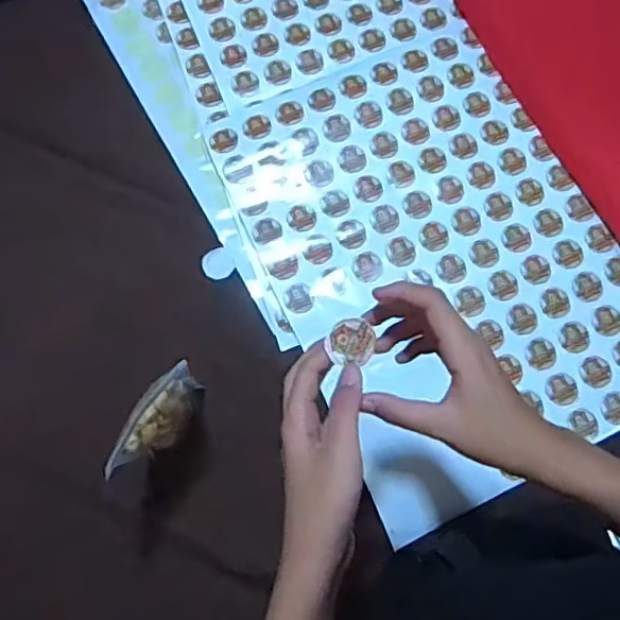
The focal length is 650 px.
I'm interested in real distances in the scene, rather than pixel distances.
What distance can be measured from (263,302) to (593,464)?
0.360 metres

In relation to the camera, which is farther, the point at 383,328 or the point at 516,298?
the point at 516,298

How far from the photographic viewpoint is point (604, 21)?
770 mm

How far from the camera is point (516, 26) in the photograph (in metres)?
0.825

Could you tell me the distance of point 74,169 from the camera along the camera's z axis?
682 millimetres

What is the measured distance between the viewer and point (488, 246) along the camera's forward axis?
66.1cm

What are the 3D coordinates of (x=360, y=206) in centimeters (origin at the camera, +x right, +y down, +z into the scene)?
(5.4, -11.1, 67.6)

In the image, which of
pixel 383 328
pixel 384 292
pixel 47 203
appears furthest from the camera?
pixel 47 203

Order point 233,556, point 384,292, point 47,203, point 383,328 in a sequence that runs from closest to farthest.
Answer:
point 384,292 < point 383,328 < point 233,556 < point 47,203

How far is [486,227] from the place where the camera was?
66.6cm

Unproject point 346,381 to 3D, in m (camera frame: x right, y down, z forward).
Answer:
(0.023, 0.042, 0.391)

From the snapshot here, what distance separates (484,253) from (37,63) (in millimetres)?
532

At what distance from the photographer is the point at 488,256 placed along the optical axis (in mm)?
660

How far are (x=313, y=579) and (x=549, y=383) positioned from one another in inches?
14.05

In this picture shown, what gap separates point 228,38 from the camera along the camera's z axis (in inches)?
28.37

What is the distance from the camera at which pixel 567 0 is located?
78.0cm

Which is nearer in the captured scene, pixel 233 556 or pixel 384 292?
pixel 384 292

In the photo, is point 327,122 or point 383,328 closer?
point 383,328

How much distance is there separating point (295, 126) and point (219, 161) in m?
0.091

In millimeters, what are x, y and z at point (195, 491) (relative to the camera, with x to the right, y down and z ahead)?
(-102, 162, 605)

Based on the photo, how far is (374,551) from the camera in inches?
23.64

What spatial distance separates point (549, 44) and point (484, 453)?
655 mm

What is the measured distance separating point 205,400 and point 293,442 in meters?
0.259
